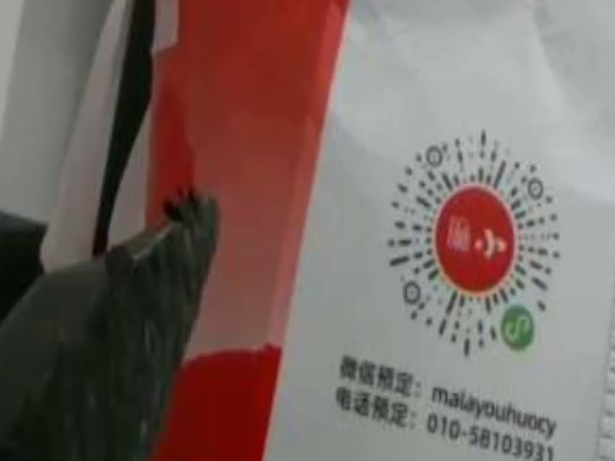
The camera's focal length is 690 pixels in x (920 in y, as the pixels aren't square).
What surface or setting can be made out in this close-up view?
The printed item fills most of the view, so the surface beneath it and the wider setting can't be made out.
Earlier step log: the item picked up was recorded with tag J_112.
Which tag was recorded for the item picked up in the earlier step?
J_112
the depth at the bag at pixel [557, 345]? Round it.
approximately 7 inches
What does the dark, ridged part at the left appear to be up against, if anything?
It overlaps the red side of a red and white printed item, but whether it's actually touching it isn't clear.
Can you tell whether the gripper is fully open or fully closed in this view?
No, only a dark, ridged finger-like part is clearly visible at the left, so its opening can't be judged.
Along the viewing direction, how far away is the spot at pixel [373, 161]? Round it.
approximately 8 inches
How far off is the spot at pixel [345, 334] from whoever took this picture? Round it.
approximately 7 inches
